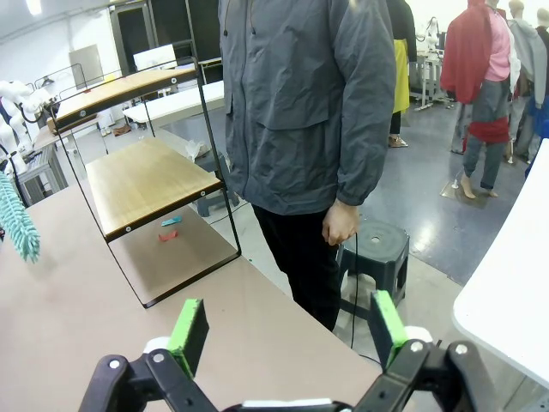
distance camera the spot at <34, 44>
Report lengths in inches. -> 145.7 in
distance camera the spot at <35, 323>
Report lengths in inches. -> 18.4 in
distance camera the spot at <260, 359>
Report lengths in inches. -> 15.7 in
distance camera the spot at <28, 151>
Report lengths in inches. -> 83.1 in
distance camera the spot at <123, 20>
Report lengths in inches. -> 185.9 in
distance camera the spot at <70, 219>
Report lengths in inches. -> 31.2 in
